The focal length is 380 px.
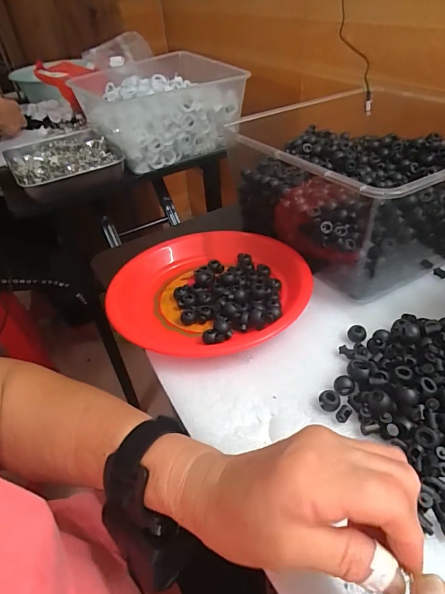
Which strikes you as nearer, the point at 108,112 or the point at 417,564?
the point at 417,564

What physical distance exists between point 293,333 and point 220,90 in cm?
57.6

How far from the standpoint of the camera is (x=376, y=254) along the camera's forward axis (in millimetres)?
384

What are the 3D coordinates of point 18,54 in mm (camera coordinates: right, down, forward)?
(-602, -713, 1119)

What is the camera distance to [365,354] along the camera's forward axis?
35.7 cm

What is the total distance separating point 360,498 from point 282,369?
0.611ft

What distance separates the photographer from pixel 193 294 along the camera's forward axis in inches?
17.17

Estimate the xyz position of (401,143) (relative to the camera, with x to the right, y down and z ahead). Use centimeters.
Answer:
(24.6, -20.9, 52.0)

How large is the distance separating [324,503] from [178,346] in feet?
0.694

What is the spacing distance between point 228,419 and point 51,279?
79.2 centimetres

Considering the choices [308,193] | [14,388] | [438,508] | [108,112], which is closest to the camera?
[438,508]

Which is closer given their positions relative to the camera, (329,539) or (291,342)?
(329,539)

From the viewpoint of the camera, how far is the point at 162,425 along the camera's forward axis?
272 millimetres

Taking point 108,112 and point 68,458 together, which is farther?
point 108,112

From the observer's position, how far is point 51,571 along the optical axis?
0.223 meters

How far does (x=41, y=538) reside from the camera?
0.757 feet

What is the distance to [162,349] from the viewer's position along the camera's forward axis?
1.171 feet

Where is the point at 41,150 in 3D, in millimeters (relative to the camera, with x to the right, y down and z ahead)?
(-381, -309, 800)

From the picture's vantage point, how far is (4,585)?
0.194 m

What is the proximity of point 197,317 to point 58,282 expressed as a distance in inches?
27.38

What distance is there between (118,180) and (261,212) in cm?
35.6

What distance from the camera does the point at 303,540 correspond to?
0.178m

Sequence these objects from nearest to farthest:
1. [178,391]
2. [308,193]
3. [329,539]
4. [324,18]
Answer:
[329,539], [178,391], [308,193], [324,18]
